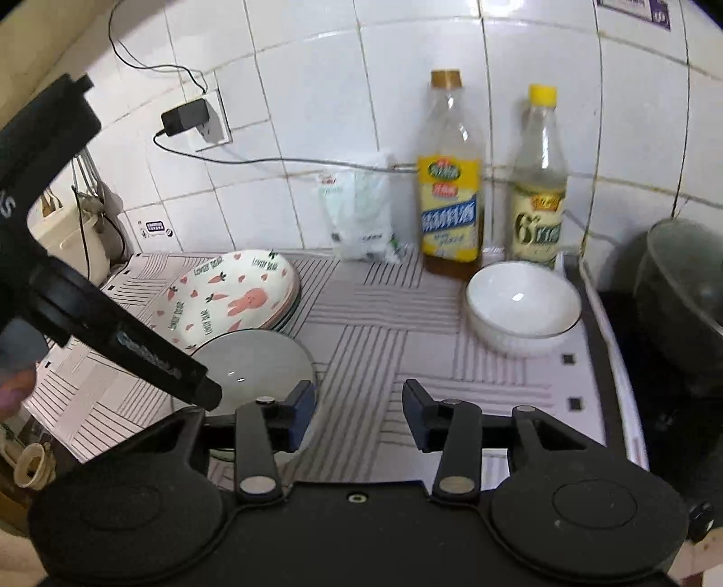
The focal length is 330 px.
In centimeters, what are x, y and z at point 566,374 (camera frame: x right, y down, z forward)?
(21.3, 6.2, 28.9)

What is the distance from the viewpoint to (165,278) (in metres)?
0.576

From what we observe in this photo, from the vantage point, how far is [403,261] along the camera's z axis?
1.579 feet

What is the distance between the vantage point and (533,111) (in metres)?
0.276

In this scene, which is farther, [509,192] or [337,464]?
[509,192]

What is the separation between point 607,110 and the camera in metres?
0.278

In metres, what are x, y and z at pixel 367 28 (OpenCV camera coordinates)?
(0.013, -0.353, 0.306)

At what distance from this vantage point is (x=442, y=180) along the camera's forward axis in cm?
35.2

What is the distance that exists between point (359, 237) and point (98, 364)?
45.9 centimetres

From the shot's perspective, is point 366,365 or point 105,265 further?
point 105,265

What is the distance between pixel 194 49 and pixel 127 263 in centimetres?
52.1

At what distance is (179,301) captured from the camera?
0.430 metres

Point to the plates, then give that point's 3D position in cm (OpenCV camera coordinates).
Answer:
(235, 294), at (-16.5, -2.6, 43.9)

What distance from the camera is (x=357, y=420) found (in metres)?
0.298

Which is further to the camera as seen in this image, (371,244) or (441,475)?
(371,244)

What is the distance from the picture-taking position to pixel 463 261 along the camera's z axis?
1.333 ft

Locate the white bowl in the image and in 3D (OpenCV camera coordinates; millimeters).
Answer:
[524, 307], at (186, -6, 339)

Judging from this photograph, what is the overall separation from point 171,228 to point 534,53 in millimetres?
715

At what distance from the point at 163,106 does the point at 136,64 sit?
11.6cm
